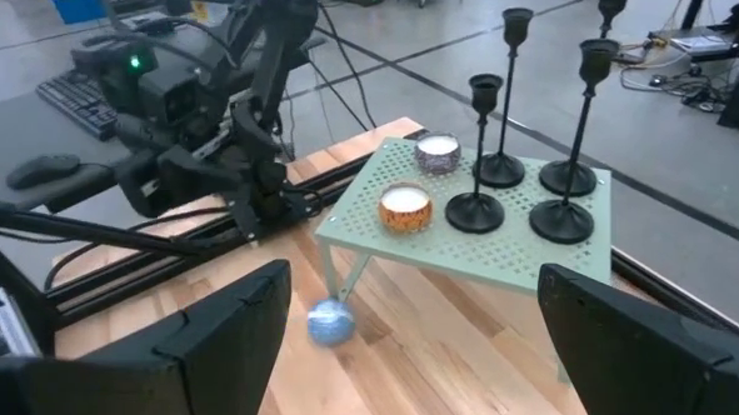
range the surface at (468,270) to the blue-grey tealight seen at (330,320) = 20.4 centimetres
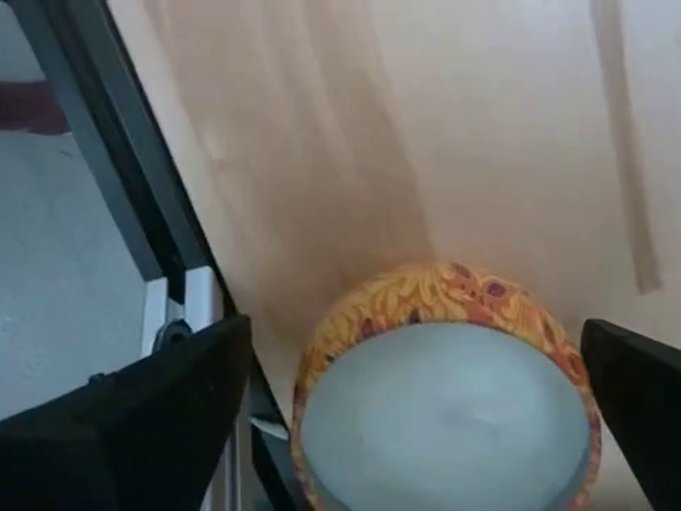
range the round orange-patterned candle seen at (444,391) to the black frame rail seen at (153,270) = 7.7 centimetres
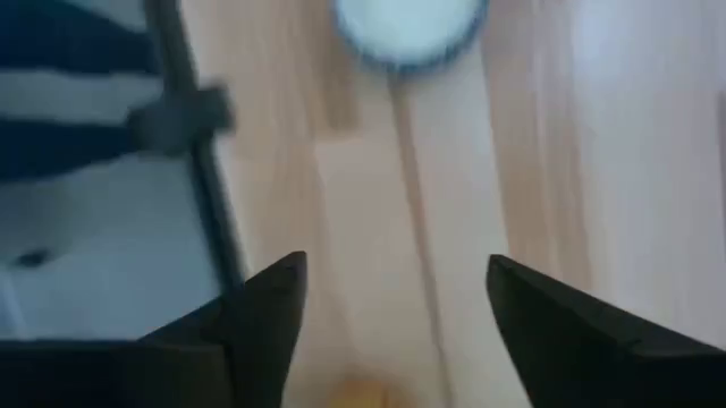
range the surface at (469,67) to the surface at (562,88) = 4.1 centimetres
